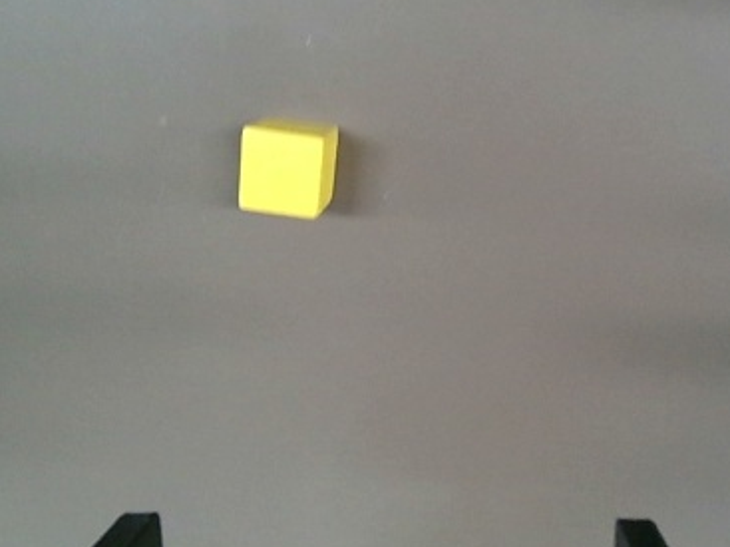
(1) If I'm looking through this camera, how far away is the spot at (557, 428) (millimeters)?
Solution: 544
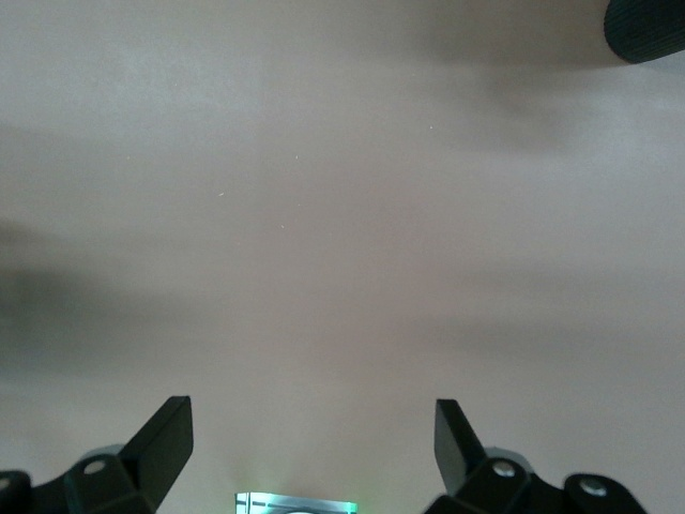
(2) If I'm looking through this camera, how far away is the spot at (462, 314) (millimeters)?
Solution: 574
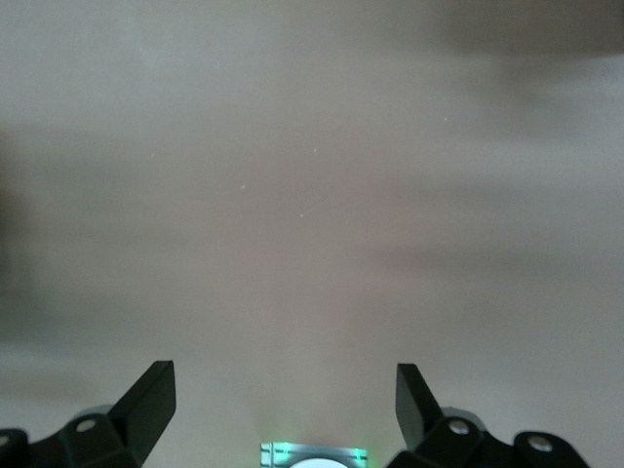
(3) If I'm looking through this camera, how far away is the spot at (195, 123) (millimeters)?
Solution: 500
